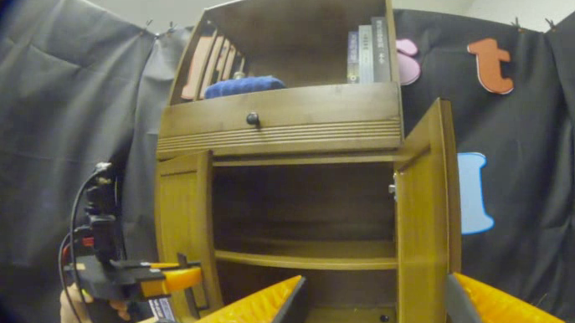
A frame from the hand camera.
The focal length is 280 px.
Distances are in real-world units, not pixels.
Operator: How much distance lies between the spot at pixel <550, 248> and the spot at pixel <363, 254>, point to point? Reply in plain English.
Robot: The spot at pixel <550, 248> and the spot at pixel <363, 254> are 78.3cm apart.
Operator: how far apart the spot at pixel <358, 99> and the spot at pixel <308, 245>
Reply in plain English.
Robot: The actual distance between the spot at pixel <358, 99> and the spot at pixel <308, 245> is close to 45.8cm.
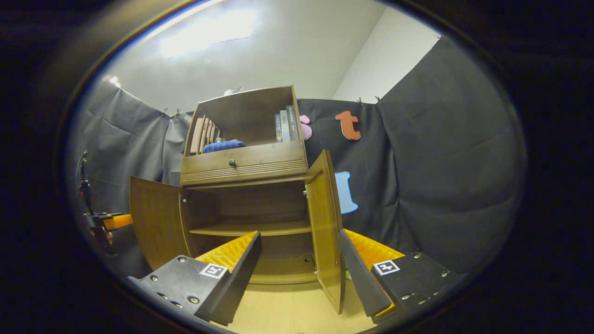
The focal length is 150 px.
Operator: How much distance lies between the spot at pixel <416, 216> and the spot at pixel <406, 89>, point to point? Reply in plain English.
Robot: The spot at pixel <416, 216> and the spot at pixel <406, 89> are 112.5cm apart.
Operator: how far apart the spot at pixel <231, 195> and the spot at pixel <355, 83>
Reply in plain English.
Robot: The actual distance between the spot at pixel <231, 195> and the spot at pixel <355, 83> is close to 217.4cm.
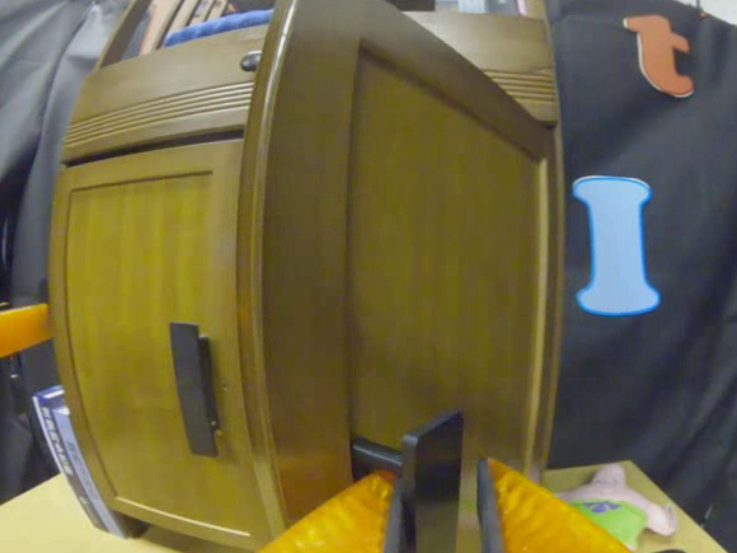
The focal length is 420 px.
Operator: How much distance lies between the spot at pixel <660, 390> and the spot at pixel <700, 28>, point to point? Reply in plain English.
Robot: The spot at pixel <660, 390> and the spot at pixel <700, 28> are 113.6cm apart.
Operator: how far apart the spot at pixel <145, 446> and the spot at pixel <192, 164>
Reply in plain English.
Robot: The actual distance between the spot at pixel <145, 446> and the spot at pixel <192, 164> is close to 36.0cm.
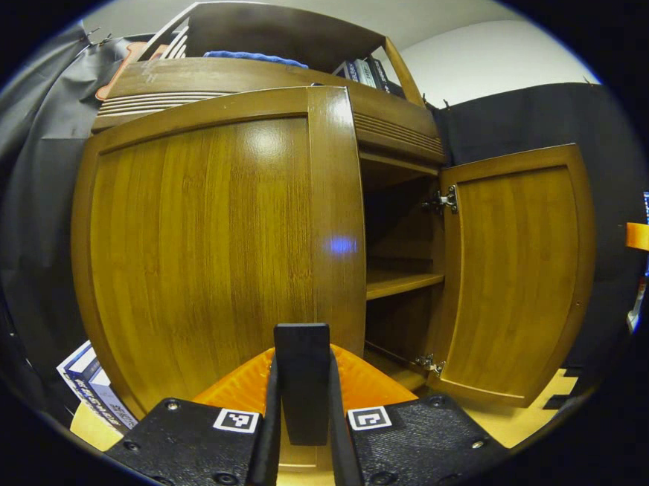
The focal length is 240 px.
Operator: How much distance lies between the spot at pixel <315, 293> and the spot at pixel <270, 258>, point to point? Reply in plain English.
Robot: The spot at pixel <315, 293> and the spot at pixel <270, 258> are 3.9cm apart.
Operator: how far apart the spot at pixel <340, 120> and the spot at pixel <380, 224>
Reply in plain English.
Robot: The actual distance between the spot at pixel <340, 120> and the spot at pixel <380, 224> is close to 41.2cm.
